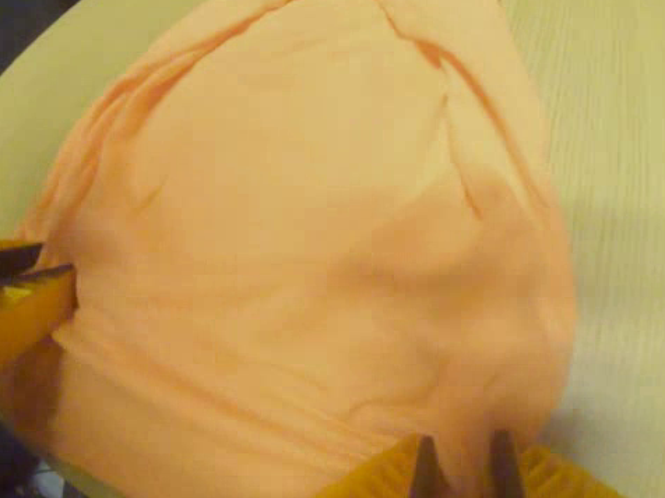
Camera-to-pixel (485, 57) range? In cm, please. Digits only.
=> 19.7
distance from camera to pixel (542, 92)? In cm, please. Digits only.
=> 18.1
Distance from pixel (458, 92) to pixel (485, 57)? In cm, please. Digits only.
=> 3.4
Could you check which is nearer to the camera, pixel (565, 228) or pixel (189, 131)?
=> pixel (565, 228)
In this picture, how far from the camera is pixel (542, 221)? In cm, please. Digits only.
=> 14.7
